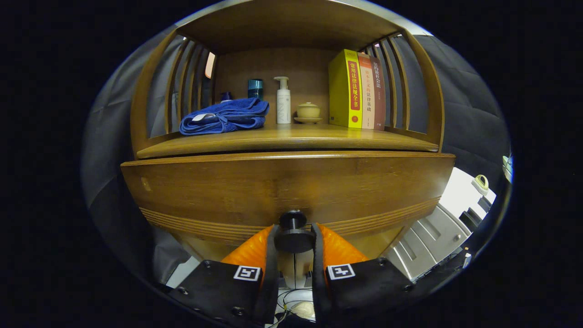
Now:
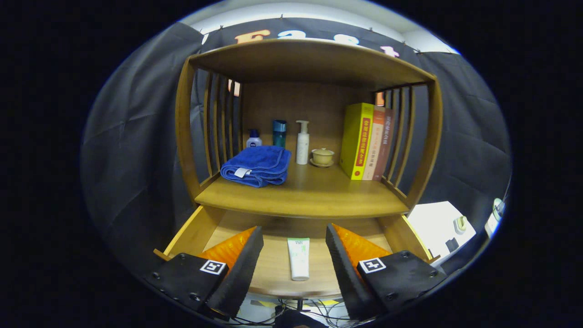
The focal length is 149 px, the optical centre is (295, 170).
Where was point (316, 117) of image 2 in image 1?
[297, 77]
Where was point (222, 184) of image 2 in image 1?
[178, 139]
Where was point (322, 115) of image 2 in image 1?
[302, 73]
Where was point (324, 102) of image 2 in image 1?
[303, 62]
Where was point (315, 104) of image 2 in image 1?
[294, 63]
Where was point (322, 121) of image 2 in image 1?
[304, 80]
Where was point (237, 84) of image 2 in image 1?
[212, 54]
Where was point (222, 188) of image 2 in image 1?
[175, 139]
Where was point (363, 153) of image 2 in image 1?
[357, 95]
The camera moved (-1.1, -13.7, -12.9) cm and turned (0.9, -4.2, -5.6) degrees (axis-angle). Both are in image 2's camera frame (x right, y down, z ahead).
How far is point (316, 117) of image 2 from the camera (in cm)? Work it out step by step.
In image 1: (297, 77)
Lens distortion: too large to triangulate
Depth by eye ≈ 57.6 cm
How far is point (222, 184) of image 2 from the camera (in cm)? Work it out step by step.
In image 1: (178, 139)
Lens distortion: too large to triangulate
Depth by eye ≈ 36.8 cm
